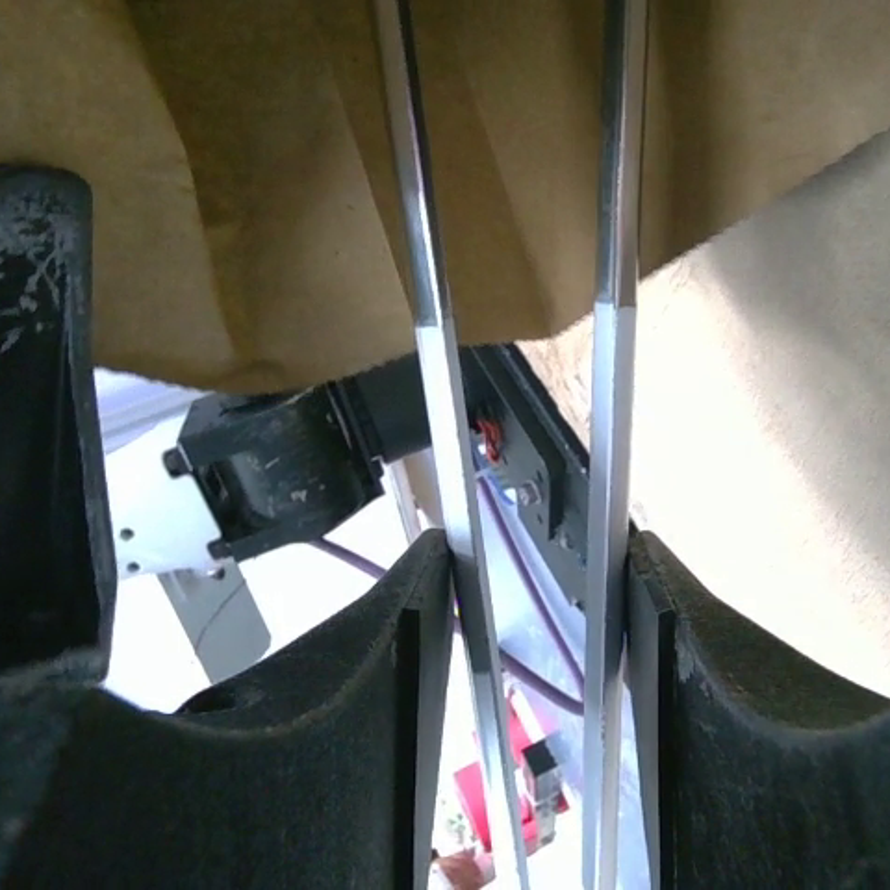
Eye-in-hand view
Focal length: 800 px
How far forward of the tool tip is the brown paper at <204, 101>, along the tool axis in mm? A rough figure will do. Tell me briefly. 41 mm forward.
left/right distance from the fingertips to the brown paper at <204, 101>
(Unit: mm) A rough figure will do. Tell me briefly. 53 mm left to line up with the brown paper at <204, 101>.
